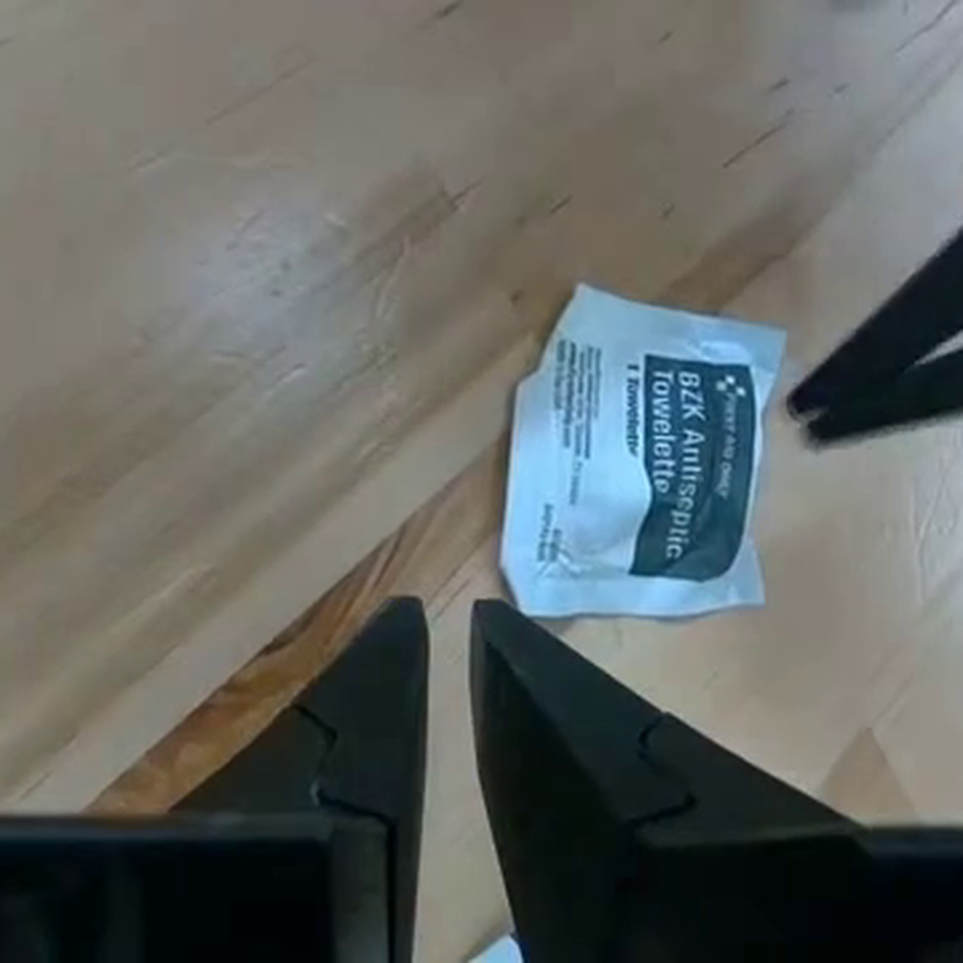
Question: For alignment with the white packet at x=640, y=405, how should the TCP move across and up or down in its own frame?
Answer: 3.4 cm to the right; 2.0 cm up

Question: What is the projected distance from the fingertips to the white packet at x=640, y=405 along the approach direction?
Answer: 4.0 cm

